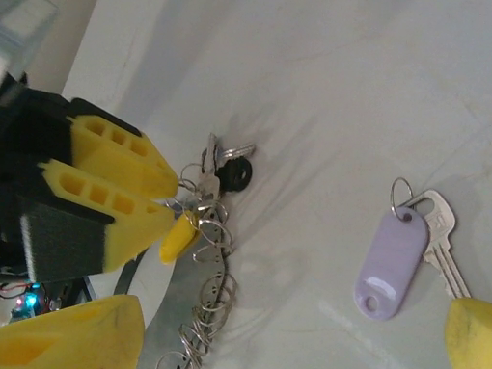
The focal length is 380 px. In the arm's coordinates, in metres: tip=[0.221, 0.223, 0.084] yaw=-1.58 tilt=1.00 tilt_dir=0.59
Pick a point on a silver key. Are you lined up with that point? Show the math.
Silver key: pixel (443, 242)
Spot straight below the gripper: (417, 308)
Error right in the picture ≈ 0.013 m
Error up in the picture ≈ 0.025 m
Picture right, in the arm's axes = (cos(yaw), sin(yaw)) = (cos(-1.58), sin(-1.58)) = (-0.009, -1.000)
Picture up, in the arm's axes = (-sin(yaw), cos(yaw)) = (1.000, -0.009)
Move = error right * picture right + error up * picture up = 0.013 * (-0.009, -1.000) + 0.025 * (1.000, -0.009) = (0.025, -0.013) m
New position = tip + move = (0.221, 0.223) + (0.025, -0.013) = (0.246, 0.210) m
Length of the move = sqrt(0.025^2 + (-0.013)^2) = 0.028 m
Lined up (within 0.02 m)? 0.028 >= 0.02, so no
